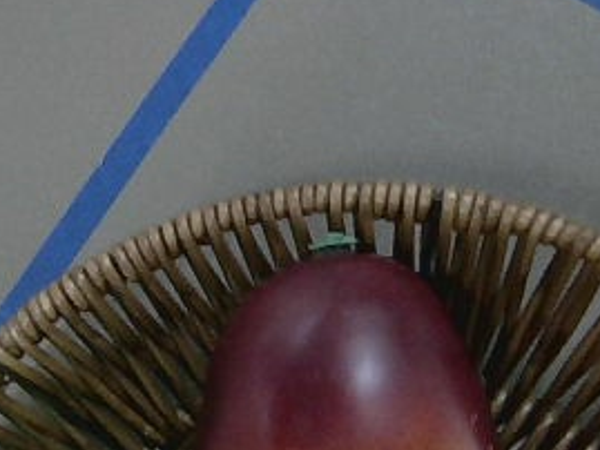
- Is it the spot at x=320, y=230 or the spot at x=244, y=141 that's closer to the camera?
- The spot at x=320, y=230.
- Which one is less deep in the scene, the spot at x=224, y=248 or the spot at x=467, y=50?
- The spot at x=224, y=248.
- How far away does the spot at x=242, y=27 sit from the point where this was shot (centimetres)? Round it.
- Roughly 28 centimetres.
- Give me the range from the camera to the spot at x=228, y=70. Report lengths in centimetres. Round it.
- Roughly 28 centimetres.
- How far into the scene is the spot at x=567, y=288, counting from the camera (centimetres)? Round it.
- Roughly 23 centimetres.
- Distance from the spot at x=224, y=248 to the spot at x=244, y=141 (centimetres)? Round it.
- Roughly 5 centimetres.
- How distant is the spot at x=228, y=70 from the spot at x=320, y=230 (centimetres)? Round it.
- Roughly 7 centimetres.
